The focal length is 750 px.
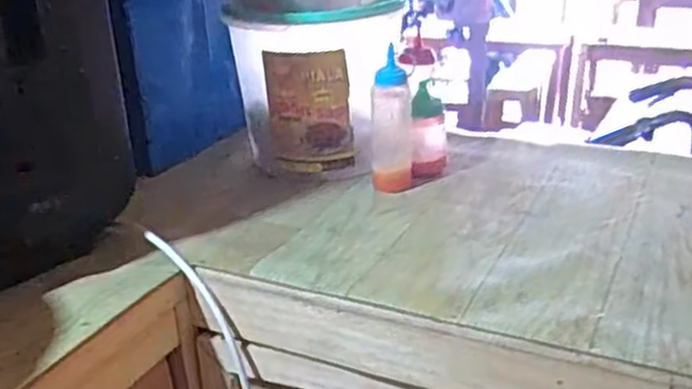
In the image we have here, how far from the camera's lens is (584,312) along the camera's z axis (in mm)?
755

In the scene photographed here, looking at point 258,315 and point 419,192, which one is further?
point 419,192

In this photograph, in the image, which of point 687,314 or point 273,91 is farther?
point 273,91

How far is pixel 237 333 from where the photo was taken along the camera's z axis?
862 mm

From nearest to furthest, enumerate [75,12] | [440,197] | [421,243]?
[75,12], [421,243], [440,197]

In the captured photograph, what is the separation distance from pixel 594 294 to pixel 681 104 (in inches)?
44.71

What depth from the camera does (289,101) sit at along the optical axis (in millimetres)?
1051

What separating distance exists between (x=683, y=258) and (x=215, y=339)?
0.547 m

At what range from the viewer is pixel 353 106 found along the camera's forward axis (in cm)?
108.1

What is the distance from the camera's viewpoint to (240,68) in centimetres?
111.2

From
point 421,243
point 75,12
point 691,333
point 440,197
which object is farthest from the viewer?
point 440,197

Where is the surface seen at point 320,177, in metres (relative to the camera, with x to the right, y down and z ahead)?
(-0.038, -0.024, 1.141)

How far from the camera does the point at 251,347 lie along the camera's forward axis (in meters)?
0.867

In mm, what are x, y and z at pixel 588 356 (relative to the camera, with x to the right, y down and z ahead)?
(225, 151, 685)

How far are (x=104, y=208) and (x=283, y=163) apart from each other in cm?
30.5

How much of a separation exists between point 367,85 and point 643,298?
1.560 ft

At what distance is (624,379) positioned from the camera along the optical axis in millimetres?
666

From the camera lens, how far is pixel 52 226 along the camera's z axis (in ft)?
2.697

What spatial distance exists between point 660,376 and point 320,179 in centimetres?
60.9

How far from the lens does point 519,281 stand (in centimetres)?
81.6

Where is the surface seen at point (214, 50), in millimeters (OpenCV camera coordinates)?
(-217, -234, 1250)

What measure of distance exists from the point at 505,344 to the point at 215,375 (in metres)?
0.382

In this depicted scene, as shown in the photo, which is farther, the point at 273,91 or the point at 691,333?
the point at 273,91
